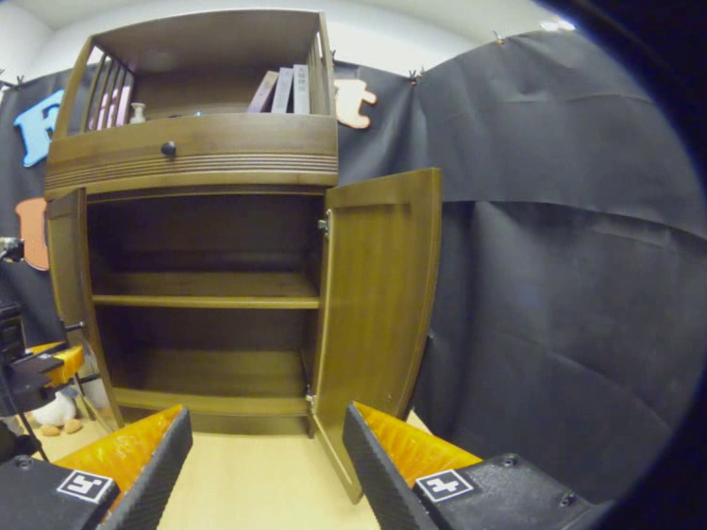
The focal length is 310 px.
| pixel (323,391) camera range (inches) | 20.6 |
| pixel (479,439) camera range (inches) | 32.1 |
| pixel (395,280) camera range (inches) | 12.1 |
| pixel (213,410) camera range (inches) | 20.2 |
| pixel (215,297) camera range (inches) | 19.3 |
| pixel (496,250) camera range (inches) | 35.5 |
